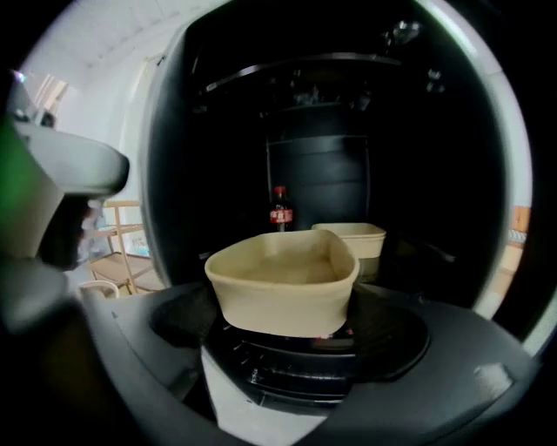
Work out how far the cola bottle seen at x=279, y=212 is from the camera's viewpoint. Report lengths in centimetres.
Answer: 31.1 centimetres.
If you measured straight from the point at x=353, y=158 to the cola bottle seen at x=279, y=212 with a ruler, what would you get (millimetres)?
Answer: They're about 246 millimetres apart.
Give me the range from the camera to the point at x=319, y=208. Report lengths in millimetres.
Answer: Estimated at 356 millimetres.
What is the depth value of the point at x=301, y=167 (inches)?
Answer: About 13.5 inches.
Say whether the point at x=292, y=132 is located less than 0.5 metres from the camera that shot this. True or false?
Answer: True
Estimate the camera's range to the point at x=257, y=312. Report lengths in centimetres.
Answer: I'd say 6.4 centimetres.
